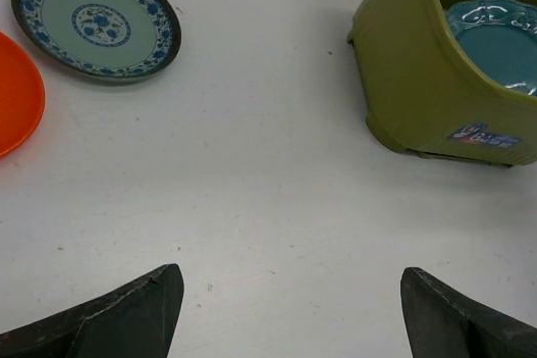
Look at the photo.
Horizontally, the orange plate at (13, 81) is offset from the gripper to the left.
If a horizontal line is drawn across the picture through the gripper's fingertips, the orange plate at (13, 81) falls above it.
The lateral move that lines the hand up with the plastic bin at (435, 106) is 152 mm to the right.
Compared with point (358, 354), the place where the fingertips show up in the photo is higher.
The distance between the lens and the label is 501 mm.
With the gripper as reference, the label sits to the right.
